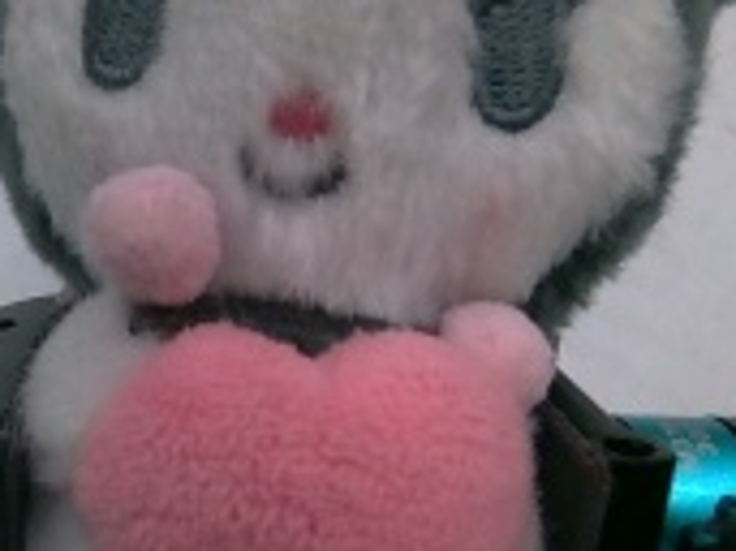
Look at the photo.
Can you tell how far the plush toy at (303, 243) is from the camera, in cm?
8
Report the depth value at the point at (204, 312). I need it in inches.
3
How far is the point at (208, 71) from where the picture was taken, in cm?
7
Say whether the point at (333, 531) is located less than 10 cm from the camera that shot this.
Yep
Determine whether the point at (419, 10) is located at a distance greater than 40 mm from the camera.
Yep
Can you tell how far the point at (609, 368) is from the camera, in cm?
25
